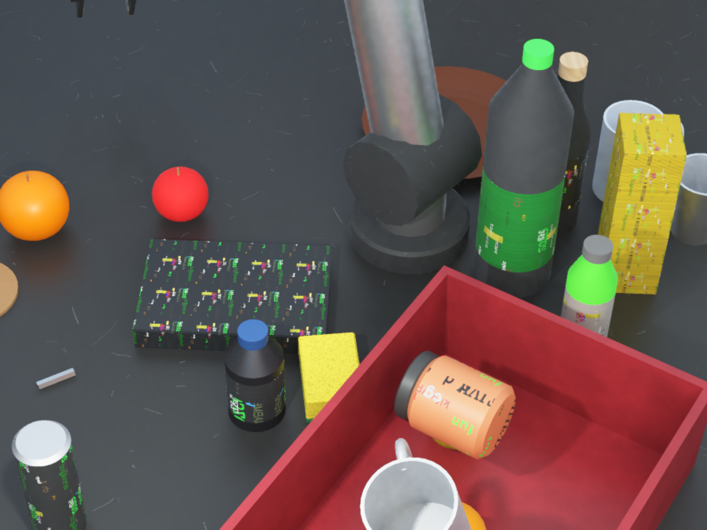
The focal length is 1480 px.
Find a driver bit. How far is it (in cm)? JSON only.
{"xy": [56, 379], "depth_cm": 155.9}
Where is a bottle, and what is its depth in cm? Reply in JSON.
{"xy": [523, 176], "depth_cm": 153.6}
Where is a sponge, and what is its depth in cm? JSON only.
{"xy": [325, 367], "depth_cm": 153.8}
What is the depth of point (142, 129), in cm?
186.4
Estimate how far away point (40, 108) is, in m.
1.892
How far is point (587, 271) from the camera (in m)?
1.514
